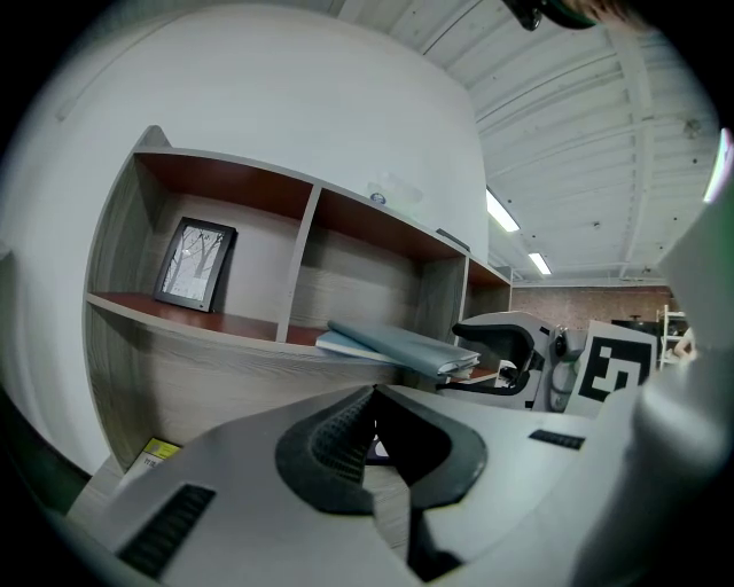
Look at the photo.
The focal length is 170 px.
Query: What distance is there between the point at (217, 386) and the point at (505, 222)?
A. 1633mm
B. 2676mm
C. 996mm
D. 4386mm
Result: B
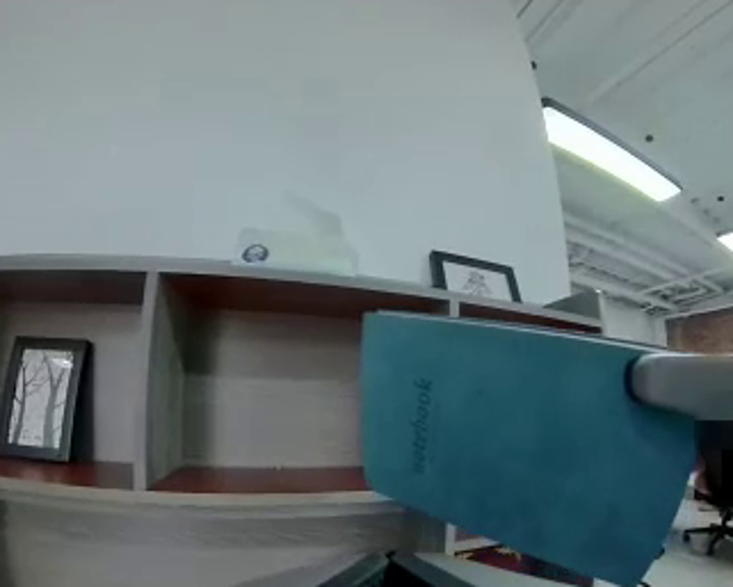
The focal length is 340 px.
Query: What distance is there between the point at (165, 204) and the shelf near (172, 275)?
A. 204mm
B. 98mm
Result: A
